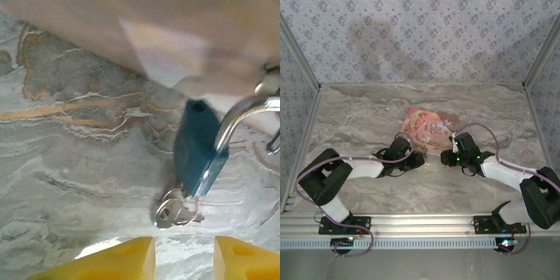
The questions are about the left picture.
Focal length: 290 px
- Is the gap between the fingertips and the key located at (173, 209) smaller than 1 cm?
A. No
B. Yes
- A
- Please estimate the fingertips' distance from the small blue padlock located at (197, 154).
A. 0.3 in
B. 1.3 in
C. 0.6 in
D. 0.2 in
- B
